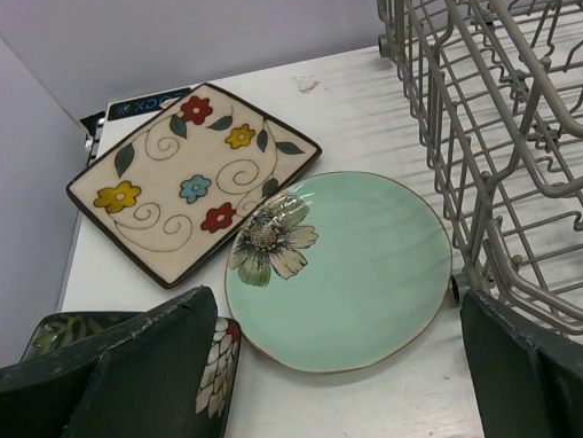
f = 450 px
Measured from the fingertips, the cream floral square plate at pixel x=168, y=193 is 15 in away.
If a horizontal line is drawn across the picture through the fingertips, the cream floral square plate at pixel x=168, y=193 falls above it.
